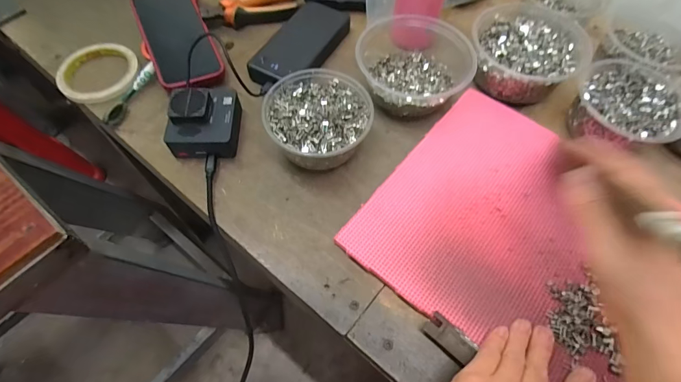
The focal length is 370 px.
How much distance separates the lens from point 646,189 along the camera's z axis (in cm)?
28.5

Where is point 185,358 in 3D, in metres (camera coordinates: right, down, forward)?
(-0.342, 0.370, 0.805)

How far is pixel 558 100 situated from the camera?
462 mm

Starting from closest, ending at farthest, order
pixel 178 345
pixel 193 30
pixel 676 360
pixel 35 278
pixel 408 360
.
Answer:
pixel 676 360 → pixel 408 360 → pixel 35 278 → pixel 193 30 → pixel 178 345

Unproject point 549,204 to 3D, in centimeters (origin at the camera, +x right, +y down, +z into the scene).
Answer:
(21.8, 1.4, 38.0)

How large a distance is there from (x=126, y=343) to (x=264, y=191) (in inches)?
33.58

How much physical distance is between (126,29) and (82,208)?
450 millimetres

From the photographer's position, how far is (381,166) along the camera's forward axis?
426 millimetres

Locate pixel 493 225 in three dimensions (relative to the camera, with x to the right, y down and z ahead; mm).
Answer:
(156, 35, 372)

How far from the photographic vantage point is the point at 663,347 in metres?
0.213

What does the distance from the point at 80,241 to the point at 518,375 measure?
496mm

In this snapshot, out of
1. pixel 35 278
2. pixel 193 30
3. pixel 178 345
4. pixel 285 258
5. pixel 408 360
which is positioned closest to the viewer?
pixel 408 360

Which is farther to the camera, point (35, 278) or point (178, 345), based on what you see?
point (178, 345)

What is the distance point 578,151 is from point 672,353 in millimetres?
169

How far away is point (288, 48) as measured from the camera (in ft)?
1.551

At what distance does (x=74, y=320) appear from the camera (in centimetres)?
94.5

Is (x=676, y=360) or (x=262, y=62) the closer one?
(x=676, y=360)

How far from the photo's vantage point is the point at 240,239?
376mm

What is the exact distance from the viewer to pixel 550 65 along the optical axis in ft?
1.411

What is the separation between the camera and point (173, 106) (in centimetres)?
39.9

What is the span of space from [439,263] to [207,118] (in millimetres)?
290

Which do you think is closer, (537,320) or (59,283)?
(537,320)

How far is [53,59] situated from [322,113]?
1.264 ft
